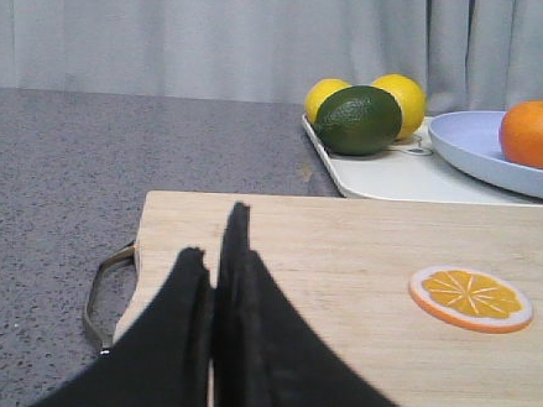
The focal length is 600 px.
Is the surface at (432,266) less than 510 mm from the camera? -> Yes.
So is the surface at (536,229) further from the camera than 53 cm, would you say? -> No.
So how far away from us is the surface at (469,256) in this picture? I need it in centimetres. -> 36.8 cm.
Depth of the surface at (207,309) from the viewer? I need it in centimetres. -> 10.6 cm.
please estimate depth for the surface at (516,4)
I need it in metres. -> 0.783 m.
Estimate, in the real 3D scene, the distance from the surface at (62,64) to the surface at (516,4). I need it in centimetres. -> 57.6 cm.
